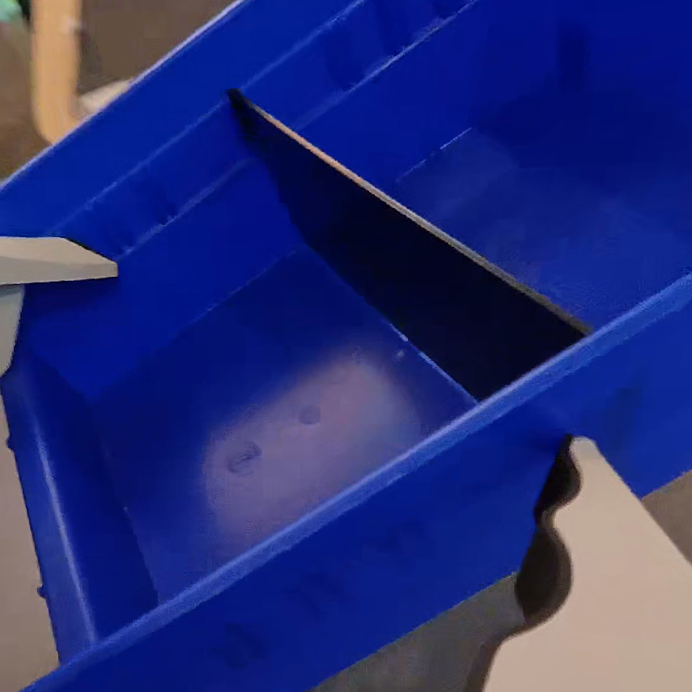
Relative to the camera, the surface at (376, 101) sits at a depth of 0.31 m.
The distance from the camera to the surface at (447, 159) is 0.33 m.
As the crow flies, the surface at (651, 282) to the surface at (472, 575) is 0.13 m.
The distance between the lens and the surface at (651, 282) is 0.25 m.
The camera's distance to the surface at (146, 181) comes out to 0.28 m.
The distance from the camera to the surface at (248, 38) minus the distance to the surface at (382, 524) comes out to 0.15 m.
